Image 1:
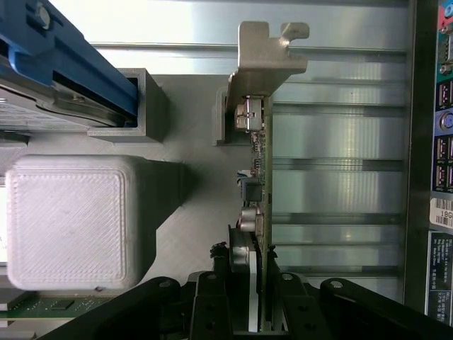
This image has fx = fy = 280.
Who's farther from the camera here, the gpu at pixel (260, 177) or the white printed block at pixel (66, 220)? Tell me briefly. My answer is the gpu.
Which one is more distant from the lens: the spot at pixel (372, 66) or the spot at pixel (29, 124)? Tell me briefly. The spot at pixel (372, 66) lies farther out.
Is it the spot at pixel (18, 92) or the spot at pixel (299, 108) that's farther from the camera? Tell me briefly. It's the spot at pixel (299, 108).
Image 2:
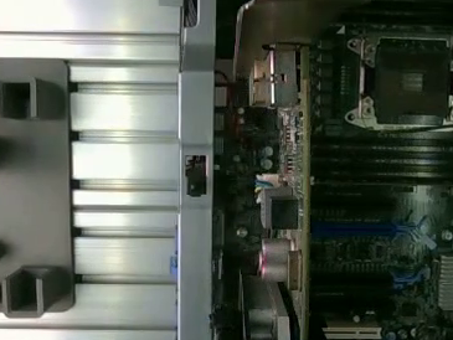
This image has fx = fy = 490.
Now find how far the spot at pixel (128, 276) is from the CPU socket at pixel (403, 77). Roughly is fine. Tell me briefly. About 0.27 meters, straight-line.
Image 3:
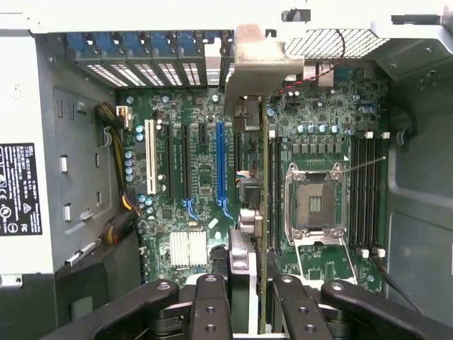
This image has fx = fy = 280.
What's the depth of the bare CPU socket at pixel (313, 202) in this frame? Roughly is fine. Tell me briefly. I'd estimate 0.35 meters.
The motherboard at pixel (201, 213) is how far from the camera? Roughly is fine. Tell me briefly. I'd estimate 0.34 meters.
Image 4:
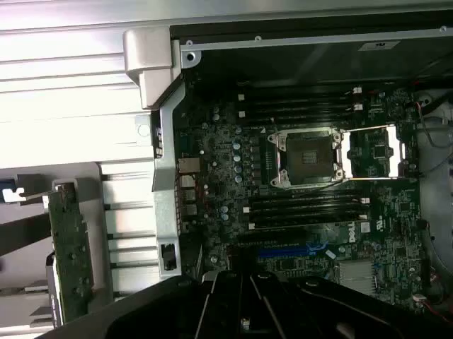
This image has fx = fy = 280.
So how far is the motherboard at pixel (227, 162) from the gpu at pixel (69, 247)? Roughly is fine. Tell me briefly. 0.20 meters or so.
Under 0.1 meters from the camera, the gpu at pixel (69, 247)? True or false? false
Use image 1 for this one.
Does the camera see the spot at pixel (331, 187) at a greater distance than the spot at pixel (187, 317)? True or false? true
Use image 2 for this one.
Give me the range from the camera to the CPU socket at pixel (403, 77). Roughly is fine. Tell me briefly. 0.38 meters.
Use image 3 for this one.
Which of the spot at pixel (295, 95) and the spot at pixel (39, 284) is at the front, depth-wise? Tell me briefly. The spot at pixel (39, 284) sits closer.
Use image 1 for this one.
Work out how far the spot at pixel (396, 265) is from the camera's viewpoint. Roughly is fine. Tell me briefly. Roughly 0.20 meters.
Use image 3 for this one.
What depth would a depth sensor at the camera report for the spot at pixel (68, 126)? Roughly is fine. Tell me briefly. 0.23 meters from the camera.
